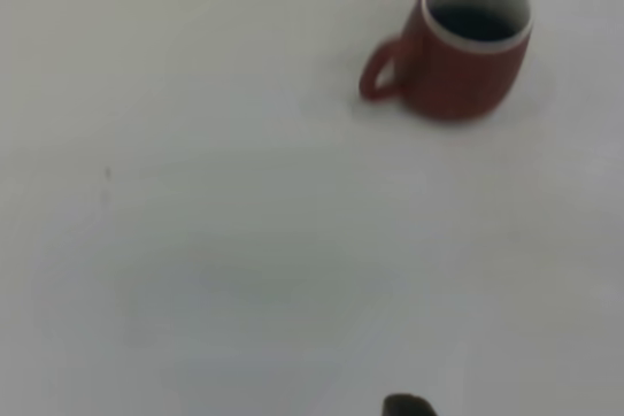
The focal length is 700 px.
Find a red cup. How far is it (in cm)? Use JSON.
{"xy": [457, 58], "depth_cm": 48.0}
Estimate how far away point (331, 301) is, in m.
0.489
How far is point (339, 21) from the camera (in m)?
0.582
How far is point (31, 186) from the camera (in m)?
0.524
